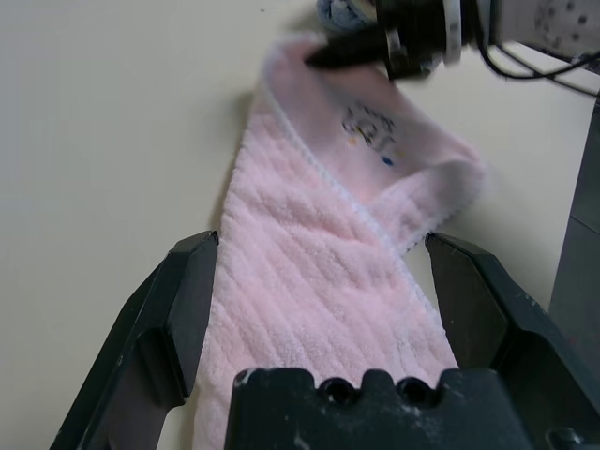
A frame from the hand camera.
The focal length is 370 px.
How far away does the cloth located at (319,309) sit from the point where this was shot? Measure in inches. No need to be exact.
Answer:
~9in
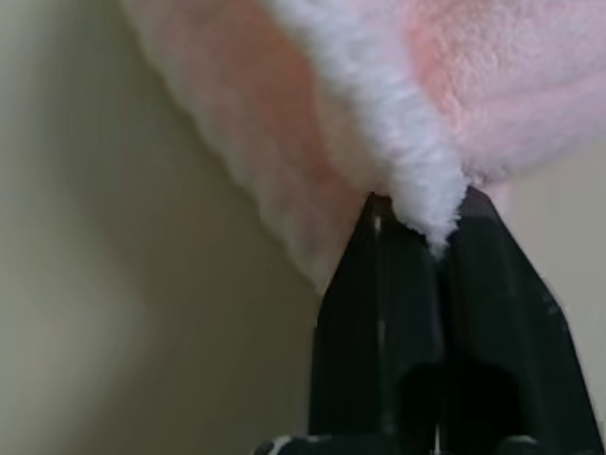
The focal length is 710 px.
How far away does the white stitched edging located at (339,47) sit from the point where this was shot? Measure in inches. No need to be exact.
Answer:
~4in
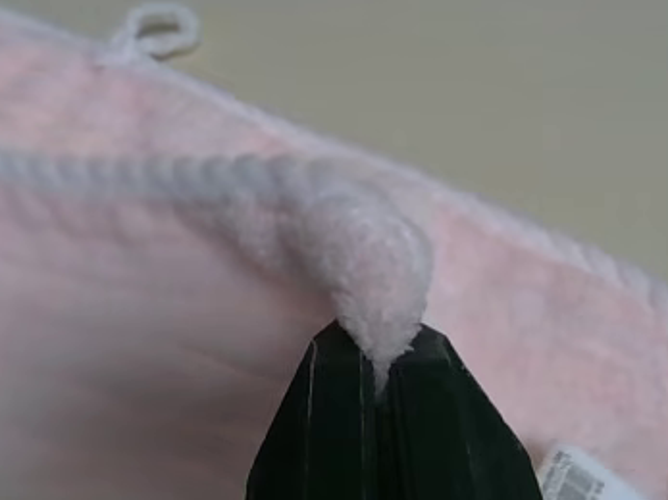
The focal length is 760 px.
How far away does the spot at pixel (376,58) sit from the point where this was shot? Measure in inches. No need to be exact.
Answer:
~10in
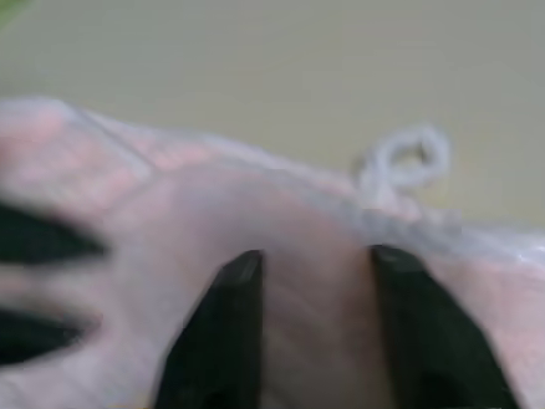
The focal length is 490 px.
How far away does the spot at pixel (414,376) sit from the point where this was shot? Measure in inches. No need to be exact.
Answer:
~3in
